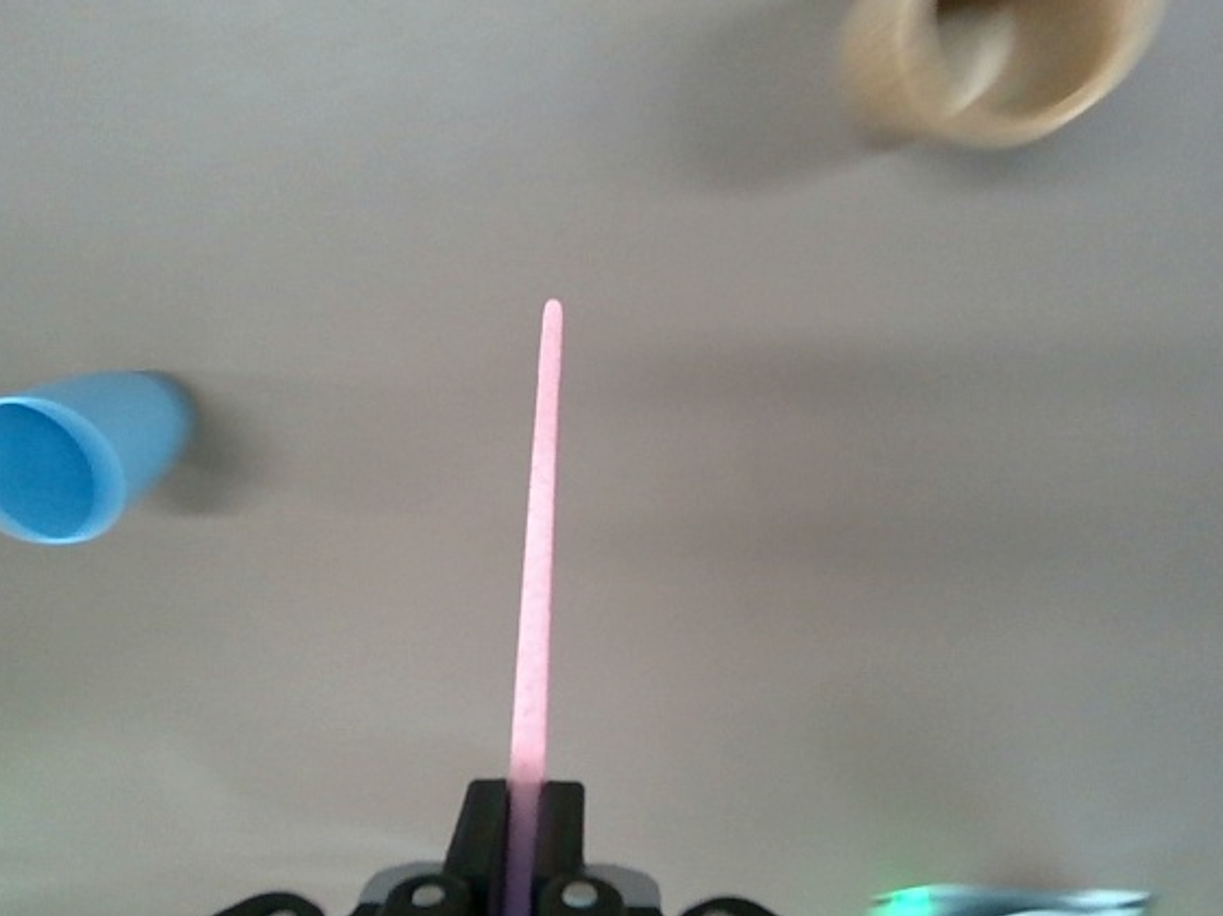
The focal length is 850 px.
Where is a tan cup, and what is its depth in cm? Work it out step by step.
Location: (984, 75)
Opposite edges: (842, 74), (1125, 74)
Size in the image = 1125 - 842 = 283 px
Actual size: about 13.1 cm
Depth = focal length * actual size / size in the image = 850 * 13.1 / 283 = 39.3 cm
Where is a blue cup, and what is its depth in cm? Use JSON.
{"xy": [49, 459], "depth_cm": 47.1}
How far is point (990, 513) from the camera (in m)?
0.52
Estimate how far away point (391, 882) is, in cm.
12.9
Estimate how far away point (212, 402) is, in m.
0.51
